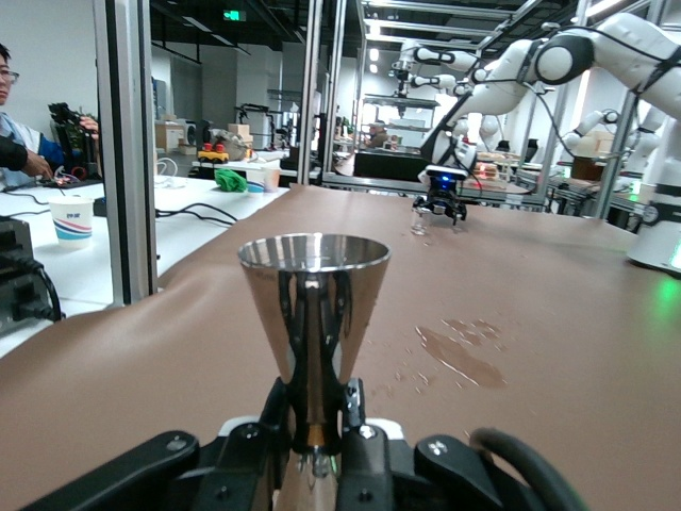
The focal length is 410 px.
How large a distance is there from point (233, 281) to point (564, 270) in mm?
681

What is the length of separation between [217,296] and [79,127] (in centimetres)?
114.0

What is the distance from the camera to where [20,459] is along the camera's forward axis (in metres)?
0.28

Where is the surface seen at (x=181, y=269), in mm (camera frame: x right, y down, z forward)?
(-259, 16, 656)

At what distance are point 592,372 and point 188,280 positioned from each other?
1.802 feet

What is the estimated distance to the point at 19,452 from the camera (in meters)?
0.29

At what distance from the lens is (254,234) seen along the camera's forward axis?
0.91 metres

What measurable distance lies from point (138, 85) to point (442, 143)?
39.19 inches

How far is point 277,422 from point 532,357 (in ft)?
1.48

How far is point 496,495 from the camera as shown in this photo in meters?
0.09

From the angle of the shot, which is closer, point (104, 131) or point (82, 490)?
point (82, 490)

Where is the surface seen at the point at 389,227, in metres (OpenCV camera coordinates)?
(0.124, -0.087, 1.106)

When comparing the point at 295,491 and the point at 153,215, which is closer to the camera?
the point at 295,491

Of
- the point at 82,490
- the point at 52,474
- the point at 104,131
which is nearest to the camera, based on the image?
the point at 82,490

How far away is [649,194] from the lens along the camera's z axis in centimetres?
94.9

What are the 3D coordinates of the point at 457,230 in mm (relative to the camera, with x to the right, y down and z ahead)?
(314, -82, 1142)

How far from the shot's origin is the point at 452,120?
1232 millimetres

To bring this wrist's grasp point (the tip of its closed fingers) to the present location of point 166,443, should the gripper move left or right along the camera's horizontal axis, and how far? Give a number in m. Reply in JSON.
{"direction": "left", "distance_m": 0.037}

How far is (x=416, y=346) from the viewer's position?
1.627 ft

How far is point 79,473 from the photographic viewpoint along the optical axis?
0.28m

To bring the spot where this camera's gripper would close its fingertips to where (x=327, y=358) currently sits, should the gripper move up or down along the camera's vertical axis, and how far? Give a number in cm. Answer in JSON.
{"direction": "up", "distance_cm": 3.3}

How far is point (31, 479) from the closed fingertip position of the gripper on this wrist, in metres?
0.24

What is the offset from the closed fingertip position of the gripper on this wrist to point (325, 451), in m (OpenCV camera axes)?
(0.004, 0.000, -0.030)

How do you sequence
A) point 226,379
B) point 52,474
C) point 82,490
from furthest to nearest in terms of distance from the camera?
point 226,379, point 52,474, point 82,490

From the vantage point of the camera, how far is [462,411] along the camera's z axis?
15.15 inches

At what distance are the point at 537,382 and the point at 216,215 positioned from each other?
2.860ft

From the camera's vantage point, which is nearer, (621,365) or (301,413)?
(301,413)
